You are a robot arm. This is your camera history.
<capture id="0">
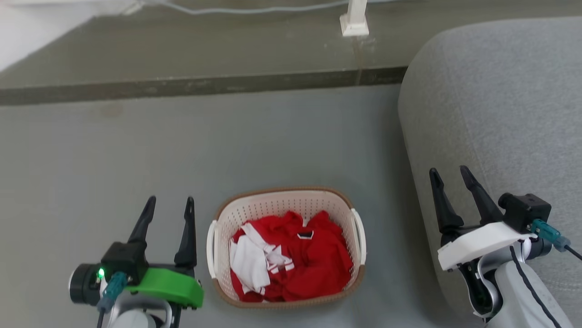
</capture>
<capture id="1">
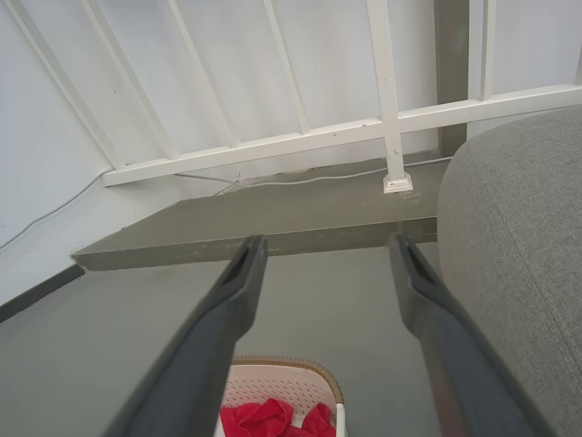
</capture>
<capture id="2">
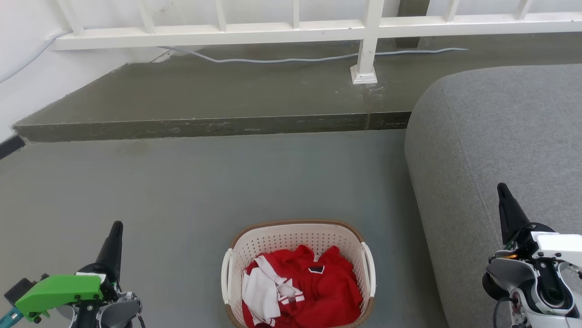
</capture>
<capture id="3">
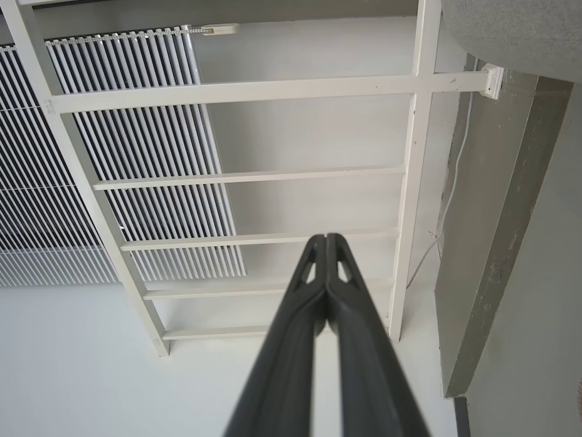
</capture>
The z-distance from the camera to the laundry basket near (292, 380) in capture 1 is 413 millimeters.
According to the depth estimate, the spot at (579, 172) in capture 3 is 498 millimeters from the camera.
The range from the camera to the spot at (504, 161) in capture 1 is 304 millimeters.
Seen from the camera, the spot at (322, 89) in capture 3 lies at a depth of 661 millimeters.
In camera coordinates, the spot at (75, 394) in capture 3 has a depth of 1116 millimeters.
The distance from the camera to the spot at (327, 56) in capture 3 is 843 millimeters.
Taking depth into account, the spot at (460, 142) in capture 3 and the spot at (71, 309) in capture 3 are 1481 millimeters apart.
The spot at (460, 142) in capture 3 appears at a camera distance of 811 millimeters.
